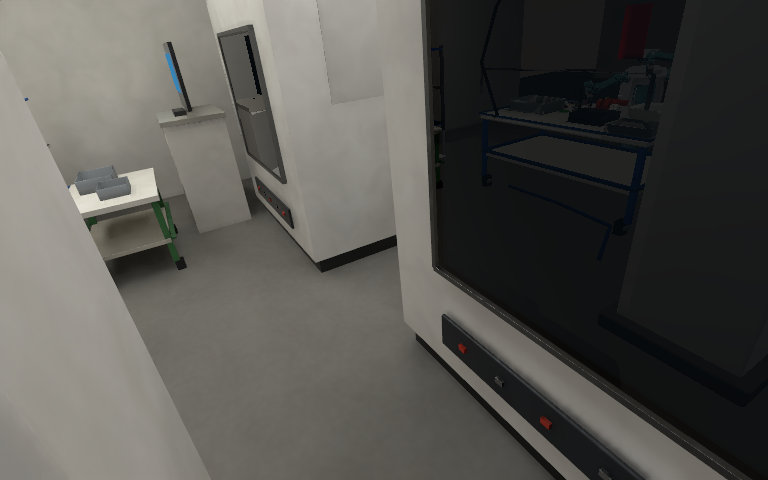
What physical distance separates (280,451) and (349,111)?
2.331 meters

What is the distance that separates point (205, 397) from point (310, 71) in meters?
2.254

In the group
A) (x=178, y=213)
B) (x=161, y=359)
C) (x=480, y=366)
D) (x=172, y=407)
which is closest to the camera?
(x=172, y=407)

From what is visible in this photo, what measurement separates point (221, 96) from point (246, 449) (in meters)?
5.034

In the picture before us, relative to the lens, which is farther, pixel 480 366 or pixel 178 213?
pixel 178 213

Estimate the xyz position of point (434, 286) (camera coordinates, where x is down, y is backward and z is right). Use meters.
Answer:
(0.247, -2.114, 0.269)

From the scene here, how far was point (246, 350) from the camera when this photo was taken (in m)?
2.735

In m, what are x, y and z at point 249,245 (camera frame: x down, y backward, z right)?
(0.058, -4.162, -1.409)

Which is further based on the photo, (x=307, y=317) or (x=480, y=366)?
(x=307, y=317)

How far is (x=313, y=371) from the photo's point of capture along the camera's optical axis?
2.505 m

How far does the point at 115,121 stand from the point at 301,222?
140.46 inches

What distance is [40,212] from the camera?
668 mm

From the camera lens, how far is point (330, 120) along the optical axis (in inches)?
118.71

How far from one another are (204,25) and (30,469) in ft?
19.914

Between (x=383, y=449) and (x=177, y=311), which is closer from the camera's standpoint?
(x=383, y=449)

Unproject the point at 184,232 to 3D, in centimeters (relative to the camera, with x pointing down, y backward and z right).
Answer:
(-8.7, -462.0, -232.0)

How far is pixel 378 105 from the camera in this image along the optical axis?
10.391 ft

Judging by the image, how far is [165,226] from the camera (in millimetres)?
3633

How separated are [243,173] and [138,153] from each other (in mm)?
1404

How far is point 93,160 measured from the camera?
17.040 feet

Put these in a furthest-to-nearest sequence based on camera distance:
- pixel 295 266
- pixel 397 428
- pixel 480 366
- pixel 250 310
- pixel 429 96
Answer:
1. pixel 295 266
2. pixel 250 310
3. pixel 397 428
4. pixel 480 366
5. pixel 429 96

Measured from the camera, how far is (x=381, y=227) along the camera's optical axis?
362.2 cm

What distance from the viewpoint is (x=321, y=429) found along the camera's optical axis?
2129 millimetres
